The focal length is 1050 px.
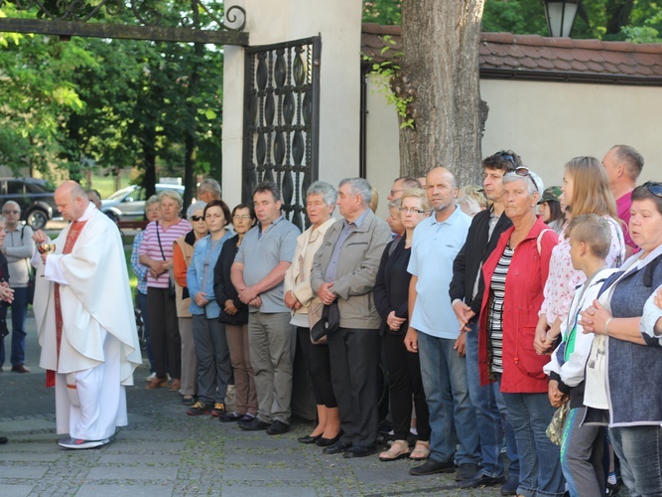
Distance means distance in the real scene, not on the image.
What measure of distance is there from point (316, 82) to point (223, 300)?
209 cm

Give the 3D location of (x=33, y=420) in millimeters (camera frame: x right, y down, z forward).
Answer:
(-2663, 1540, 9364)

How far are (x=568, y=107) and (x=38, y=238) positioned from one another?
6.14 metres

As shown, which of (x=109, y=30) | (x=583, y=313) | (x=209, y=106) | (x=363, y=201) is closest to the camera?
(x=583, y=313)

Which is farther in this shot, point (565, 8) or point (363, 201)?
point (565, 8)

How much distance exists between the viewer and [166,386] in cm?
1122

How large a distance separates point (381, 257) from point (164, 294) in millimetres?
3946

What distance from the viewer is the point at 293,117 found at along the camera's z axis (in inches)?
380

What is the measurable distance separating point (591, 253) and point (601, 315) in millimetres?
525

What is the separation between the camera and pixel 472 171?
953cm

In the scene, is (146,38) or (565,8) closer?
(146,38)

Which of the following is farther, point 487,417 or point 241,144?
point 241,144

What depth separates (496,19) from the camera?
1984 centimetres

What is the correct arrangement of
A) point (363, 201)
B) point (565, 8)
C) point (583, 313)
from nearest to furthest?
point (583, 313), point (363, 201), point (565, 8)

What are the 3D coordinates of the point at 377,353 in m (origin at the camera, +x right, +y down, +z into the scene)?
(0.36, 0.80, 8.00)

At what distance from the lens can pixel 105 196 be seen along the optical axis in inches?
2360

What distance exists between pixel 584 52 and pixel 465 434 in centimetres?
628

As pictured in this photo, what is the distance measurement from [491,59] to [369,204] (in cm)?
390

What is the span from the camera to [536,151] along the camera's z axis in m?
11.6

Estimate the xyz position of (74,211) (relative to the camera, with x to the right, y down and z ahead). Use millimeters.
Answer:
(-2088, -303, 8538)

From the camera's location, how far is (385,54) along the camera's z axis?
1050 centimetres

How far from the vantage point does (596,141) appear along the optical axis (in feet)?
38.4

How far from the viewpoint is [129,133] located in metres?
29.4
